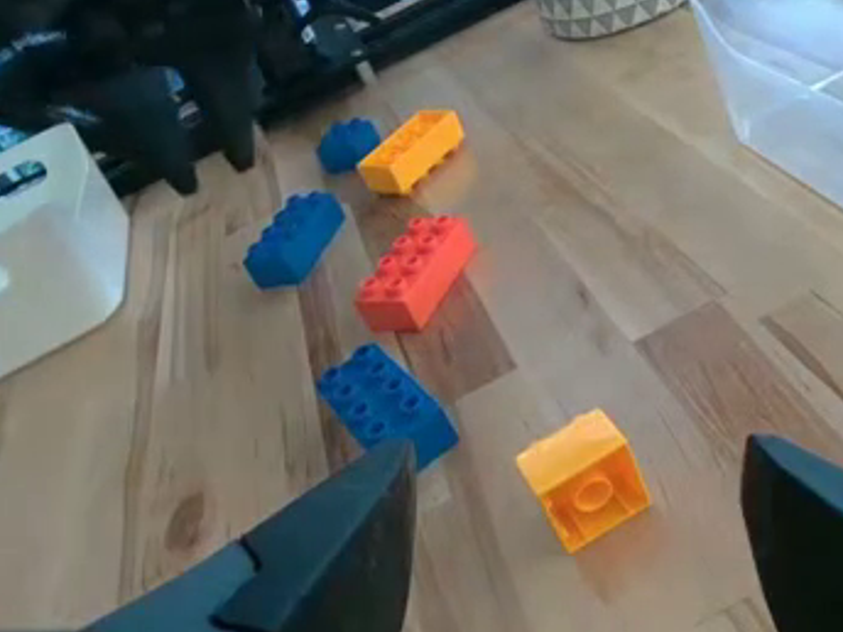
Input: If a scanner bar swept this photo starting at its right side, which would it pass over later, the red-orange block at (403,295) or the small orange block at (577,464)?
Output: The red-orange block
Input: Sharing only one half of the picture, left or right, which half would mostly show the small orange block at (577,464)?
Output: Right
